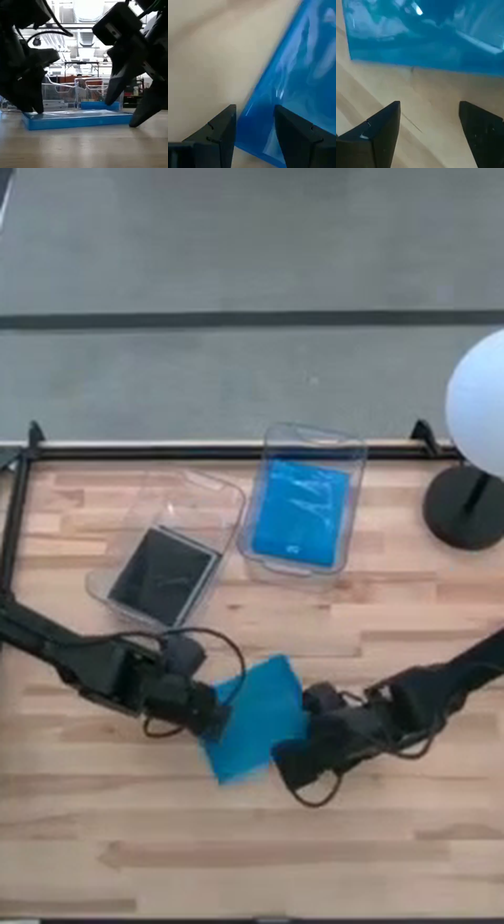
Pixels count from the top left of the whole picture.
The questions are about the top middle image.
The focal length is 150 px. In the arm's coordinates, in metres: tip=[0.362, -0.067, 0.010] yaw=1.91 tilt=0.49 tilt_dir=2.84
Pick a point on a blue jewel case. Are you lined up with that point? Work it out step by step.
Blue jewel case: at (330, 79)
Spot straight below the gripper: (252, 110)
Gap right in the image ≈ 0.072 m
Gap up in the image ≈ 0.024 m
Image right, in the arm's axes = (cos(yaw), sin(yaw)) = (cos(1.91), sin(1.91)) = (-0.333, 0.943)
Image up, in the arm's axes = (-sin(yaw), cos(yaw)) = (-0.943, -0.333)
Move = gap right × image right + gap up × image up = 0.072 × (-0.333, 0.943) + 0.024 × (-0.943, -0.333) = (-0.047, 0.060) m
Goal = tip + move = (0.362, -0.067) + (-0.047, 0.060) = (0.315, -0.007) m
Distance to move = √((-0.047)² + 0.060²) = 0.076 m
Lined up (within 0.02 m)? 0.076 ≥ 0.02, so no
